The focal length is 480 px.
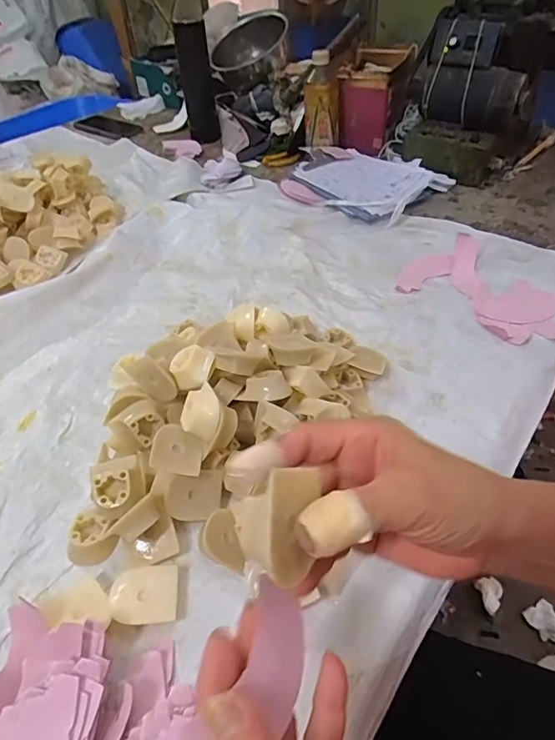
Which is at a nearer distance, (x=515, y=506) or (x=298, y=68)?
(x=515, y=506)

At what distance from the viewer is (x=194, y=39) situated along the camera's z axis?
91.2 centimetres

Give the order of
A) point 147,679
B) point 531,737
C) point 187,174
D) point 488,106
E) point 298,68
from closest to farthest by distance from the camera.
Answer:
point 147,679
point 531,737
point 488,106
point 187,174
point 298,68

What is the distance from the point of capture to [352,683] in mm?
332

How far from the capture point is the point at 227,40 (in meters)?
1.049

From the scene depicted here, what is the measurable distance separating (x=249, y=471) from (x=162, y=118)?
3.939 ft

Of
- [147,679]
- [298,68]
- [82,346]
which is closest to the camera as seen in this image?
[147,679]

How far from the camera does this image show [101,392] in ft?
1.750

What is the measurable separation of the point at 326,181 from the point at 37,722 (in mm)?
791

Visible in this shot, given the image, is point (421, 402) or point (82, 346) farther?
point (82, 346)

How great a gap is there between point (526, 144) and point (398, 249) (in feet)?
1.287

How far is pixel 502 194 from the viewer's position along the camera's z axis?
81.2cm

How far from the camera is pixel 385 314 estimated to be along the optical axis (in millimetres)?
604

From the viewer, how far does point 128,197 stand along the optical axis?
87.8 cm

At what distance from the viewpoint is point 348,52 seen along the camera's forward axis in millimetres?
1102

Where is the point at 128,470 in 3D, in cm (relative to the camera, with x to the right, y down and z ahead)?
(-12.8, 8.6, 41.9)

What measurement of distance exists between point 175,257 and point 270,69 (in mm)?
580

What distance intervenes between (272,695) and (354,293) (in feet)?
1.625

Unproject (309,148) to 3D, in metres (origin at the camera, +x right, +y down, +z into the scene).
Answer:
(0.061, -0.423, 0.926)

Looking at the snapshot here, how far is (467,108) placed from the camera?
0.781m

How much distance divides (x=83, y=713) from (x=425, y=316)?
1.651ft

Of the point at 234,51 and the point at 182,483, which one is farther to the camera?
the point at 234,51

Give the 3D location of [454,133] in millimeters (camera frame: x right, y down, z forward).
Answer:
(299, -400, 810)
